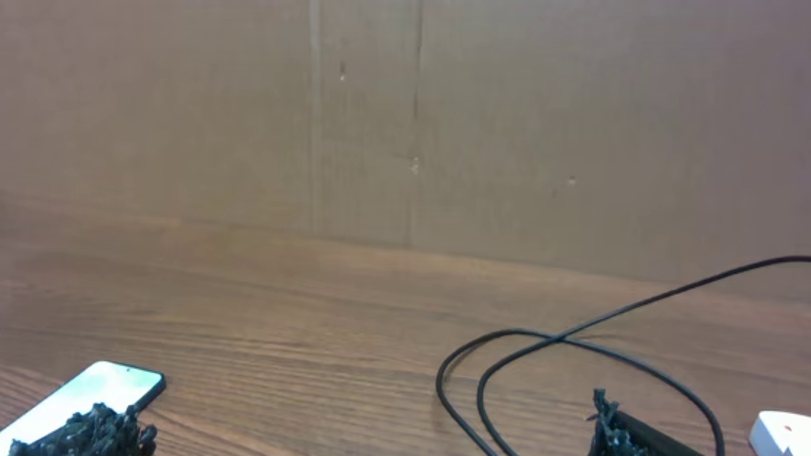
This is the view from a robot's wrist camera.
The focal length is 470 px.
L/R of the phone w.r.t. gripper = Left
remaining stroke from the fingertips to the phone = 9.2 in
